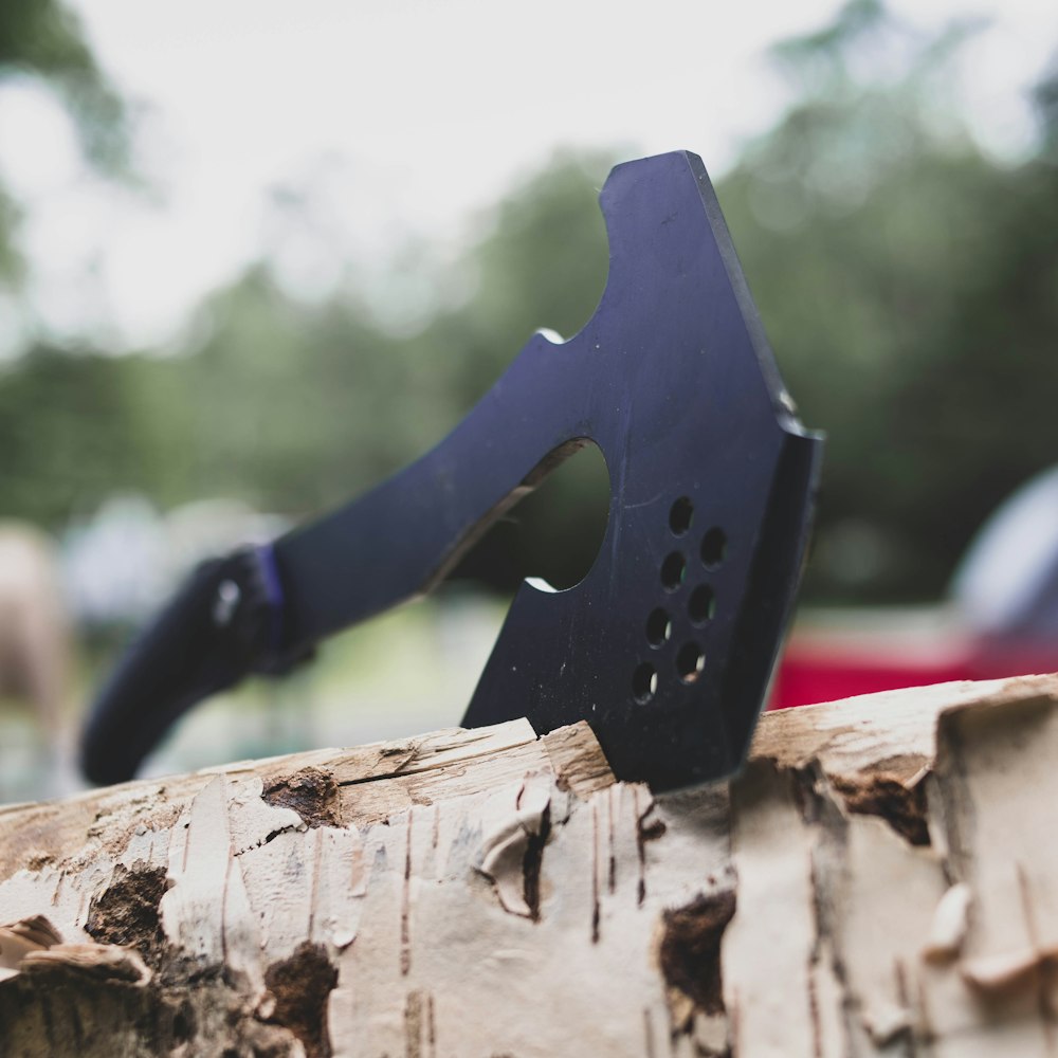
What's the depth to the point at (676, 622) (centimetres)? 41.0 cm
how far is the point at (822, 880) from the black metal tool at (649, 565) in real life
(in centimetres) 9.7 cm
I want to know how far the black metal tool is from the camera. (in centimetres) 42.5 cm
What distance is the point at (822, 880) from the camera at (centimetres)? 40.1 cm
